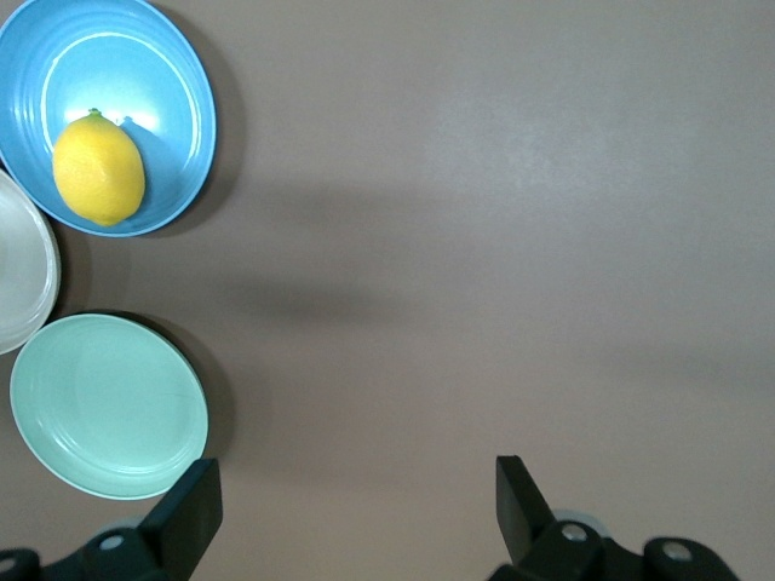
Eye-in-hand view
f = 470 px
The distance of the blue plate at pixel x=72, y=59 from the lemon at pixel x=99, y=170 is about 12 centimetres.
